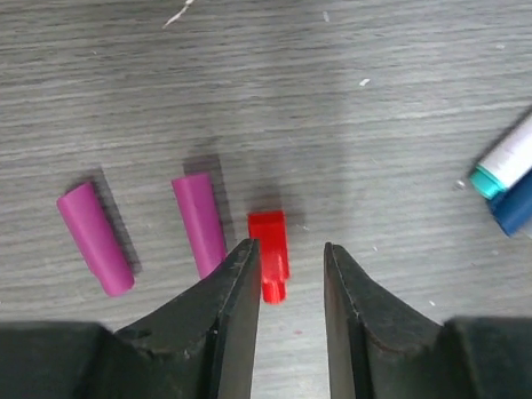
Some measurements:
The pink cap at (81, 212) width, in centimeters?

1.3 centimeters

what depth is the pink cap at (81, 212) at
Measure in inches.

5.8 inches

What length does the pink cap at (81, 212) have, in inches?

1.6 inches

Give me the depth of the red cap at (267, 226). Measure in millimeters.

155 millimeters

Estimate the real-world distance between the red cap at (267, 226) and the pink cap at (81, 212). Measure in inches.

2.4 inches

